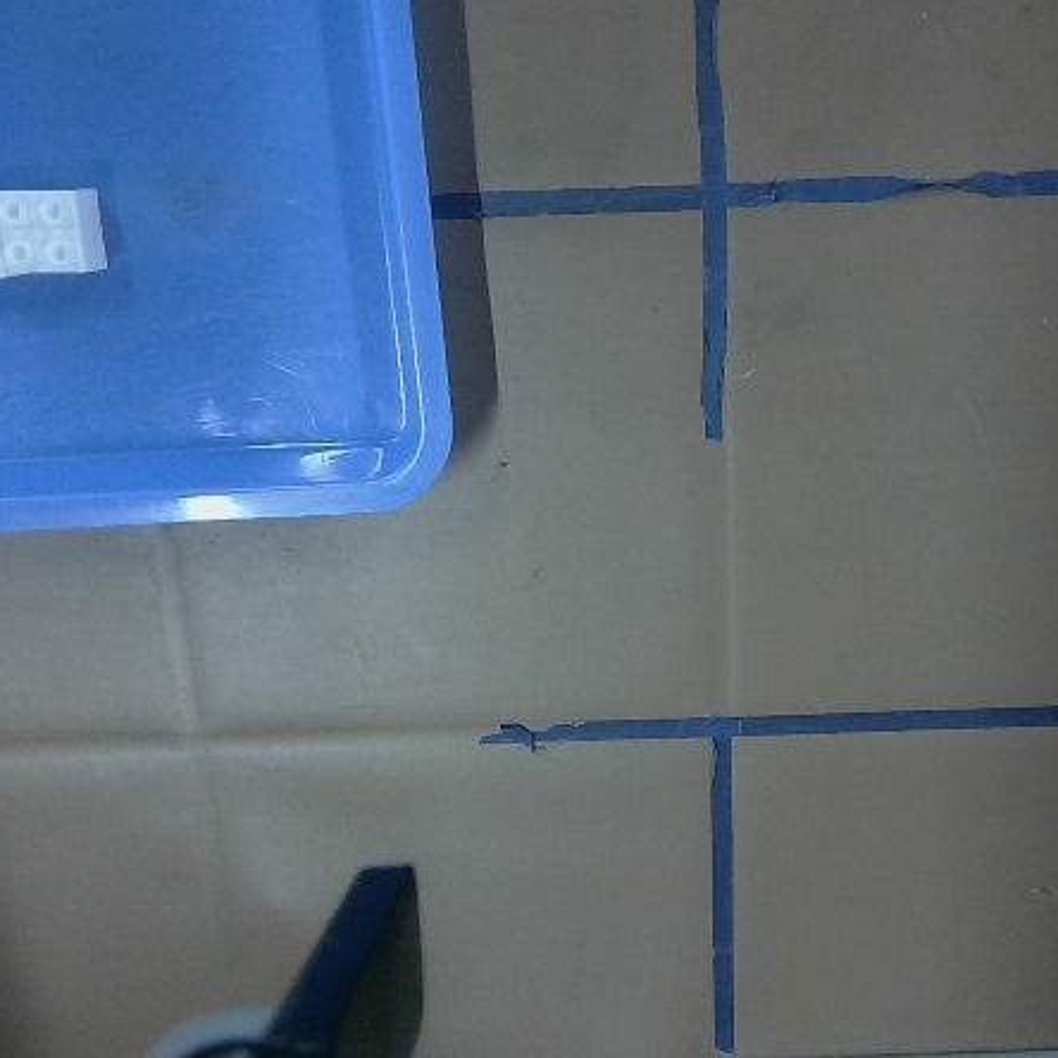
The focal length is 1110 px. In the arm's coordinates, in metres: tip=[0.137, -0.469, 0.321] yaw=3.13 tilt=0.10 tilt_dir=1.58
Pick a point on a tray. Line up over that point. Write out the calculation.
Tray: at (260, 320)
Going straight down, the gripper lands at: (693, 460)
Offset right in the image: about -0.180 m
Offset up in the image: about 0.065 m
Image right, in the arm's axes = (cos(yaw), sin(yaw)) = (cos(3.13), sin(3.13)) = (-1.000, 0.012)
Image up, in the arm's axes = (-sin(yaw), cos(yaw)) = (-0.012, -1.000)
Move = offset right * image right + offset up * image up = -0.180 * (-1.000, 0.012) + 0.065 * (-0.012, -1.000) = (0.179, -0.067) m
Goal = tip + move = (0.137, -0.469) + (0.179, -0.067) = (0.316, -0.536) m
Distance to move = sqrt(0.179^2 + (-0.067)^2) = 0.191 m
Lined up before moving (within 0.02 m)? 0.191 >= 0.02, so no
